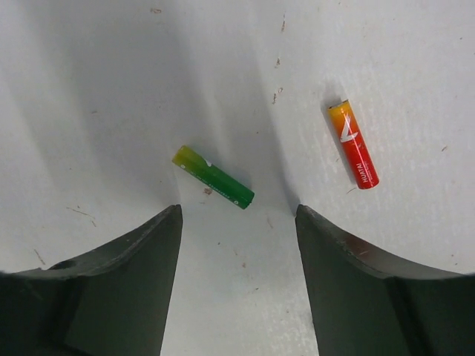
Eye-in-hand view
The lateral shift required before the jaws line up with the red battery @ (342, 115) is 0.047 m right.
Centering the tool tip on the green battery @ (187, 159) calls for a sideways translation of 0.025 m left.
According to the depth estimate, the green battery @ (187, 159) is 0.142 m from the camera.
